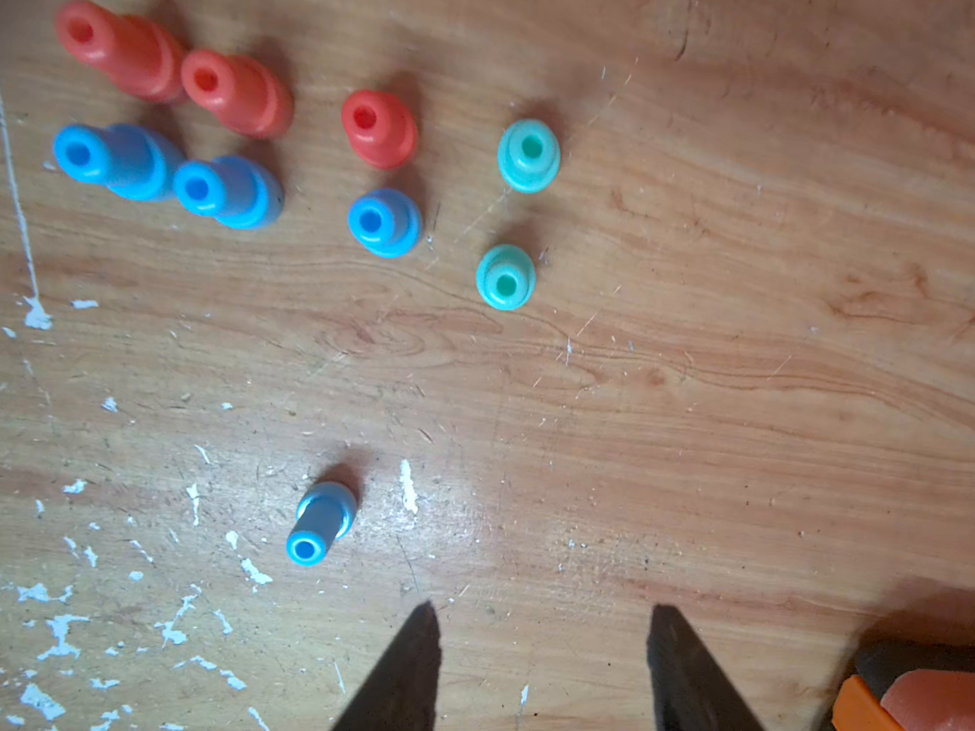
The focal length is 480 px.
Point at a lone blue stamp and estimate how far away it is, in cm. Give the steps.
Pixel: (320, 520)
Edge pixels: (296, 512), (343, 535)
Span in pixels = √((343 − 296)² + (535 − 512)²) = 52 px
Physical span ≈ 2.3 cm
Depth = focal length × physical span / span in pixels = 480 × 2.3 / 52 = 21.2 cm
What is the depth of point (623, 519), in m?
0.257
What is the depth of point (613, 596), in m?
0.268
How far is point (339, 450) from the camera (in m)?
0.233
